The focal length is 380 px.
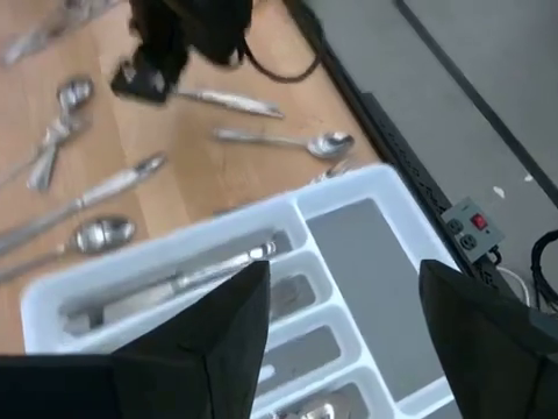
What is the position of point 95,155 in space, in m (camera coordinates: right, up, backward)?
(-0.220, 0.065, -0.469)

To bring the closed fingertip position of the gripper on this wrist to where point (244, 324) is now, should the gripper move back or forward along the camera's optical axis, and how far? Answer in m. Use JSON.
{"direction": "back", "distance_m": 0.028}

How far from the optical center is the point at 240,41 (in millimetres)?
342

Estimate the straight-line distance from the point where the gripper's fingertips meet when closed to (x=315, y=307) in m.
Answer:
0.254

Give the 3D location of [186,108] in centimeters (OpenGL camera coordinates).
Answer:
(-12.2, 13.4, -51.0)

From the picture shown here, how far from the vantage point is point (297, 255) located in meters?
0.375

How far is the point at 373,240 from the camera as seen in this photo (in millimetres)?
422

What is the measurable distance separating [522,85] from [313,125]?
1.854 metres

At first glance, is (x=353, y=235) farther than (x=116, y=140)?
No

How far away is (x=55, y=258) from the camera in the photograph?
40.6 centimetres

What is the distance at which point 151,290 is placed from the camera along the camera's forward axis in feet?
1.275

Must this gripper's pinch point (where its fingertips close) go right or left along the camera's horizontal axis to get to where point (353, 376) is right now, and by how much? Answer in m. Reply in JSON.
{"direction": "right", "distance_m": 0.049}

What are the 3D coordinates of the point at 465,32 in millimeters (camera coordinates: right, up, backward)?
(1029, 978, -1997)

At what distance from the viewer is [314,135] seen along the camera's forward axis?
19.65 inches

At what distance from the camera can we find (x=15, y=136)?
18.70 inches

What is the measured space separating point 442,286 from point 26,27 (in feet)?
2.231

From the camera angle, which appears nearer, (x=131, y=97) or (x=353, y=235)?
(x=131, y=97)

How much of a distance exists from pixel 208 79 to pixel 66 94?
18.1 cm

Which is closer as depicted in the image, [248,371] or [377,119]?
[248,371]

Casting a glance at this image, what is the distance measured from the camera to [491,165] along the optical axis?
157.2 cm

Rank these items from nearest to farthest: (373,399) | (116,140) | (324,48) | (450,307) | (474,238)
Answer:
1. (450,307)
2. (373,399)
3. (116,140)
4. (324,48)
5. (474,238)

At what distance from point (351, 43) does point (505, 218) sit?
3.685 feet

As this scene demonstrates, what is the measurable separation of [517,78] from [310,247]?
203.1cm

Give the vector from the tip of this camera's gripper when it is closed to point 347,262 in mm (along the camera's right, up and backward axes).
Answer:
(57, -39, -303)

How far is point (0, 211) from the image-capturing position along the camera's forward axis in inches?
16.88

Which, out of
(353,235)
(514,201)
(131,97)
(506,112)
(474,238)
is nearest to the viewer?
(131,97)

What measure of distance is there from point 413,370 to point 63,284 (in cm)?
34.0
